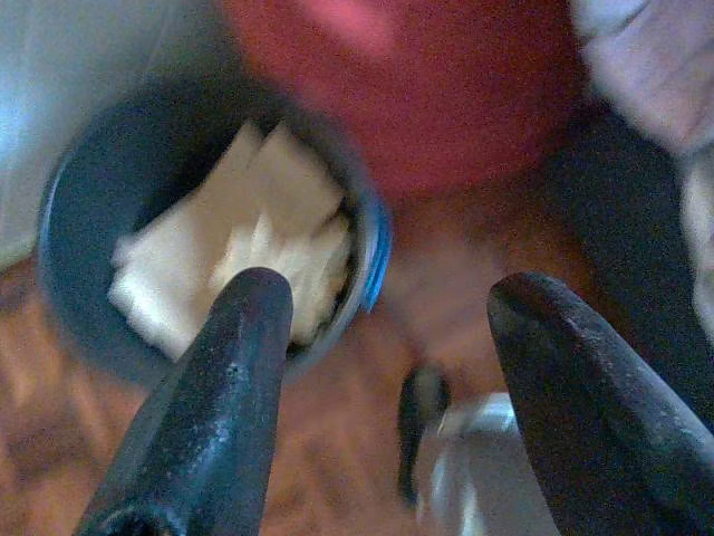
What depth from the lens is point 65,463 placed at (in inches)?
24.83

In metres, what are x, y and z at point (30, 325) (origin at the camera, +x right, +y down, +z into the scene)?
(-0.470, 0.082, 0.655)

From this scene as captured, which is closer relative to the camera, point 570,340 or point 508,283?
point 570,340

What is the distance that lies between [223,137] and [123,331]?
0.22 meters

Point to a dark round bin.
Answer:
[99,223]

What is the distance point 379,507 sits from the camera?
24.65 inches

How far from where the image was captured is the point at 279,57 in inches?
14.90

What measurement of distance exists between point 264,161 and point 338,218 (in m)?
0.10

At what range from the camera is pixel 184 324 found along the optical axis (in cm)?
47.6

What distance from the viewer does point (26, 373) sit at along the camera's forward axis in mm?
648

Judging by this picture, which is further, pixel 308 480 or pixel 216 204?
pixel 308 480

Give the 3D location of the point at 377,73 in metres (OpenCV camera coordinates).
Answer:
(0.019, -0.164, 0.377)

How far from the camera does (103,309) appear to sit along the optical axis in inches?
17.31

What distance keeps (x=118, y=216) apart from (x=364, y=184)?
0.26 metres

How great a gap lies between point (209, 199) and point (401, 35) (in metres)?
0.30

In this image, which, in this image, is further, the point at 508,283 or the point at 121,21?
the point at 121,21

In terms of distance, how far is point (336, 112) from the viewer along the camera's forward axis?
42.6 cm

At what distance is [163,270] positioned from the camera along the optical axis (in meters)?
0.49
